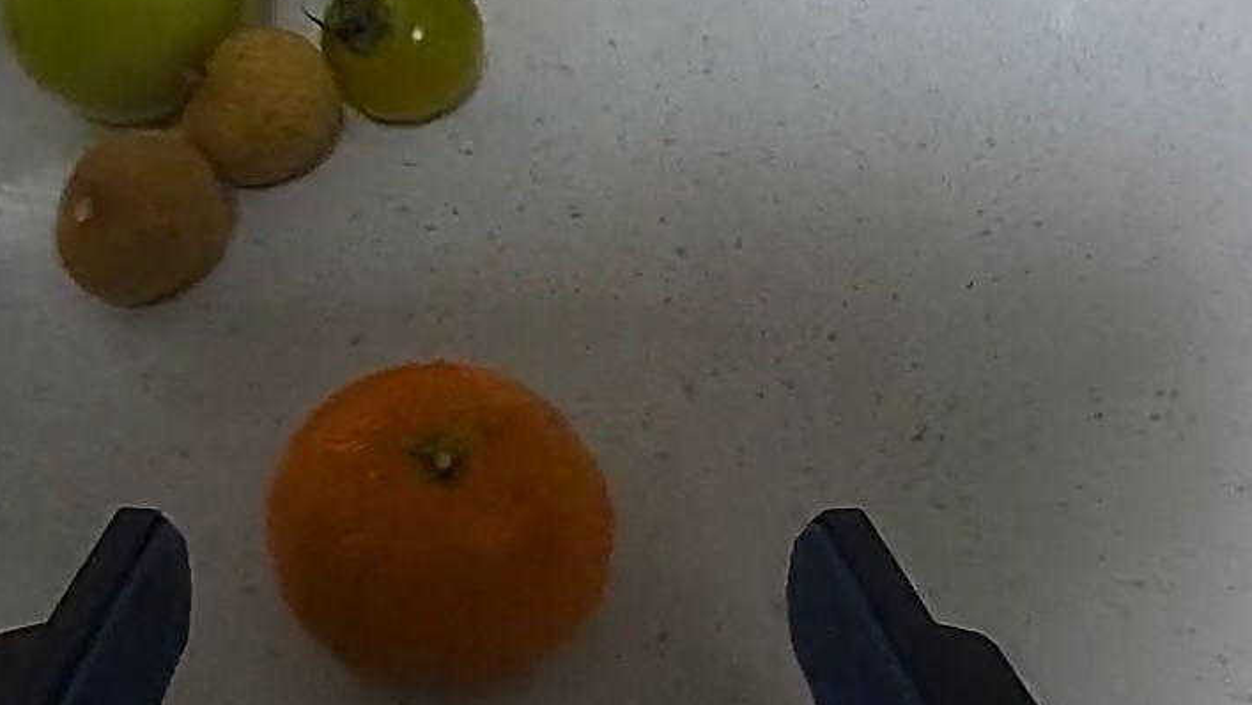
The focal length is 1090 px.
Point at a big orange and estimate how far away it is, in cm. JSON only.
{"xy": [440, 518], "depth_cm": 11.8}
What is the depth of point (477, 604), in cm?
11.8
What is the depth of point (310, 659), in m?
0.139
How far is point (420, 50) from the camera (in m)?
0.187
